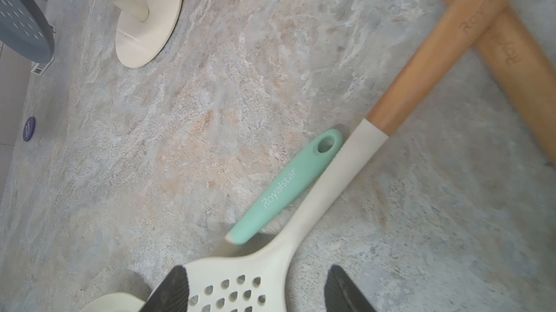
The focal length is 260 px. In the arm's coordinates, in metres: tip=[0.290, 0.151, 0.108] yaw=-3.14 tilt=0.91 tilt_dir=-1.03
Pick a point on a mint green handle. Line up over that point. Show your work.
Mint green handle: at (310, 161)
Spot straight below the gripper: (336, 247)
Error right in the image ≈ -0.013 m
Error up in the image ≈ 0.055 m
Image right, in the arm's axes = (cos(yaw), sin(yaw)) = (cos(-3.14), sin(-3.14)) = (-1.000, -0.002)
Image up, in the arm's axes = (-sin(yaw), cos(yaw)) = (0.002, -1.000)
Move = error right × image right + error up × image up = -0.013 × (-1.000, -0.002) + 0.055 × (0.002, -1.000) = (0.013, -0.055) m
Target = tip + move = (0.290, 0.151) + (0.013, -0.055) = (0.303, 0.096) m
Length of the move = √(0.013² + (-0.055)²) = 0.057 m
Lined up to begin with (within 0.02 m)? 0.057 ≥ 0.02, so no
